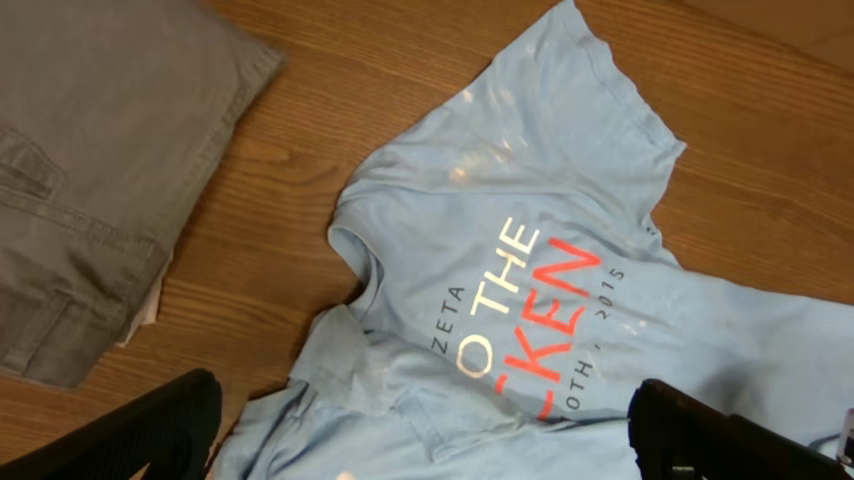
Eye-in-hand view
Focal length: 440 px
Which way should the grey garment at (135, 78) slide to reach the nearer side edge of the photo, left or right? left
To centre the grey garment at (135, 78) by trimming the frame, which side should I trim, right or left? right
